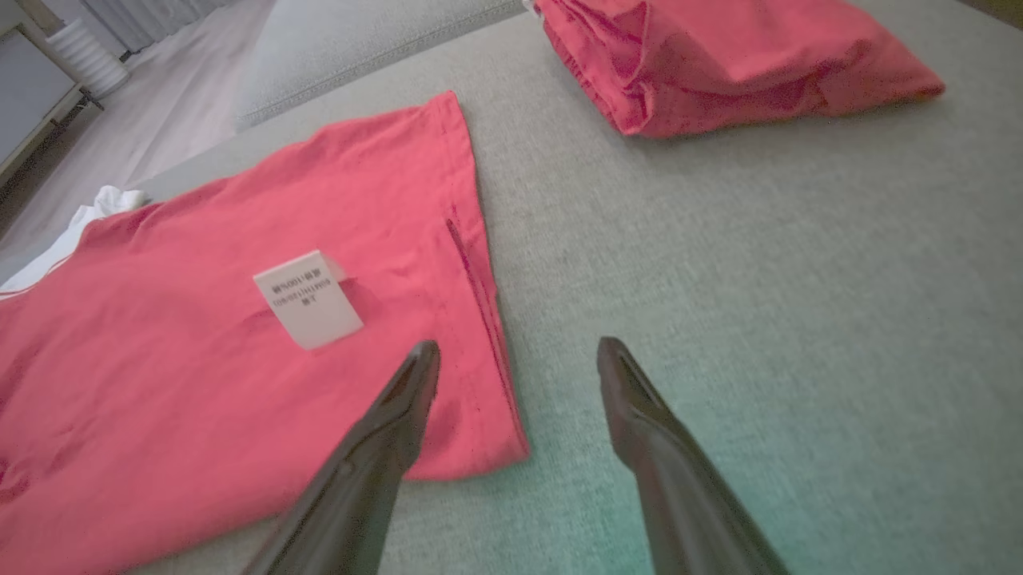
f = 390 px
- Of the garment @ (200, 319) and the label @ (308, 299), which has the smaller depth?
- I'd say the label.
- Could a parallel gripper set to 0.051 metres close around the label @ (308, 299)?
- yes
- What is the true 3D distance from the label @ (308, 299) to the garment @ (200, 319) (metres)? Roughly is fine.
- Close to 0.09 metres.
